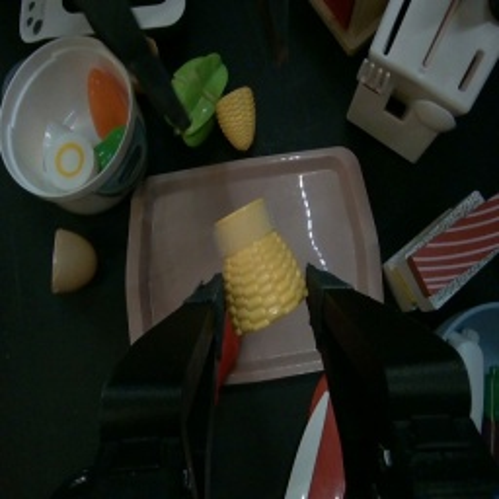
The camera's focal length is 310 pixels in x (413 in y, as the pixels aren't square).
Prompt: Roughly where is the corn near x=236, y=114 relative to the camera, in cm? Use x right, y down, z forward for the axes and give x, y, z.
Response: [-1.3, -9.4, 28.7]

